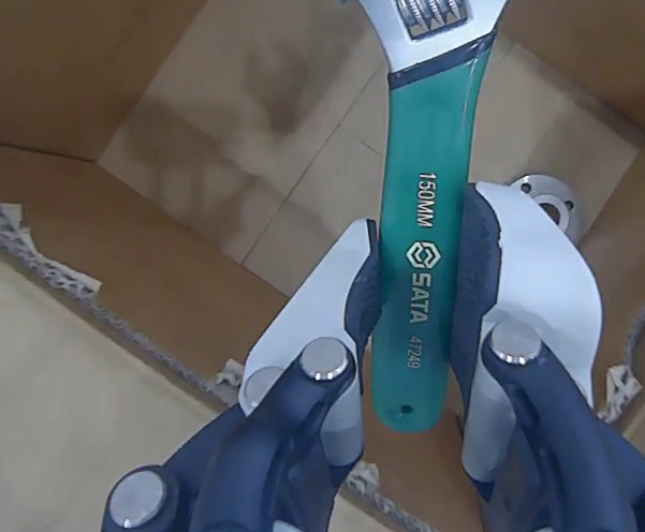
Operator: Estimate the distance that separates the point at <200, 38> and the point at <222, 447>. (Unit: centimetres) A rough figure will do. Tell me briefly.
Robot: 32 cm or so.
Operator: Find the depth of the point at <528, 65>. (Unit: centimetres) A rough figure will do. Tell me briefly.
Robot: That's 31 cm.
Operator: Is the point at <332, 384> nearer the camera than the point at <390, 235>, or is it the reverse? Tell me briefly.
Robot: It's the point at <332, 384>.
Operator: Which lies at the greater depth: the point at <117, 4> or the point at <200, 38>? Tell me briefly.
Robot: The point at <200, 38>, by depth.
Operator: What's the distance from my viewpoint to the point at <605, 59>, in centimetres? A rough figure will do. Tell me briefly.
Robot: 24 cm, roughly.
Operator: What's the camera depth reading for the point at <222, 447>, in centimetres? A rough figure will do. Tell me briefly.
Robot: Its depth is about 8 cm.
